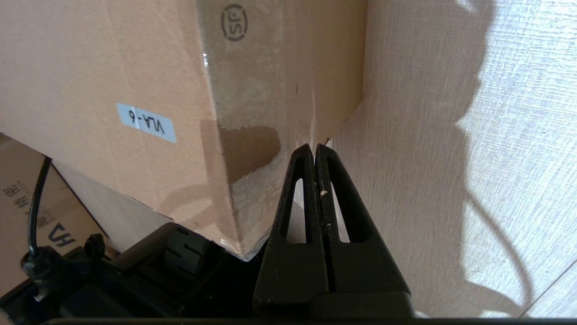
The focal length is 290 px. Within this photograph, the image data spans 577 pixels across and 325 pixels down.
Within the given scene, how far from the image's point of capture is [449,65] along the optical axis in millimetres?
187

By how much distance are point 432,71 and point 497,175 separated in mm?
91

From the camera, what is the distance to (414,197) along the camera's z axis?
10.18 inches

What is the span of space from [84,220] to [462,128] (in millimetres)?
1291

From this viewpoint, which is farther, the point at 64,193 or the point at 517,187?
the point at 64,193

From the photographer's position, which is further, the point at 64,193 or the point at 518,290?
the point at 64,193

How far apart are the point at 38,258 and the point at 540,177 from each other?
41.5 centimetres

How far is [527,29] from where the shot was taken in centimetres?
15.9

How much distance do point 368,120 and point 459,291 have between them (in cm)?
20.0

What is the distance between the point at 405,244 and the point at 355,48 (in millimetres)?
202

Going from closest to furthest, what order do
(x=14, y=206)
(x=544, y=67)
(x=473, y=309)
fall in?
(x=544, y=67) → (x=473, y=309) → (x=14, y=206)

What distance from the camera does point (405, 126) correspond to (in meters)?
0.23

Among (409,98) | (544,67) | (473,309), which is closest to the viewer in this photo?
(544,67)

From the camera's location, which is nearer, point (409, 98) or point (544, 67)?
point (544, 67)

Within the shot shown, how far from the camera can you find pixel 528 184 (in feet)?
0.67

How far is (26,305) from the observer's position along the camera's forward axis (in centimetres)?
26.8

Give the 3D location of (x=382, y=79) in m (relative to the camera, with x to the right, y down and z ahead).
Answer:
(0.069, -0.062, 0.215)

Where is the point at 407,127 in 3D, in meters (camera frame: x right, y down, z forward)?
(0.092, -0.028, 0.226)

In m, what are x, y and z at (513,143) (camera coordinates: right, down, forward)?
(0.151, -0.013, 0.194)

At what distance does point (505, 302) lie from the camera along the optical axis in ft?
0.87

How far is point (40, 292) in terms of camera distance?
0.27 m

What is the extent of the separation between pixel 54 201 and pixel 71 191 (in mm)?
57

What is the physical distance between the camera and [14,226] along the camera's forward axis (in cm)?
91.8
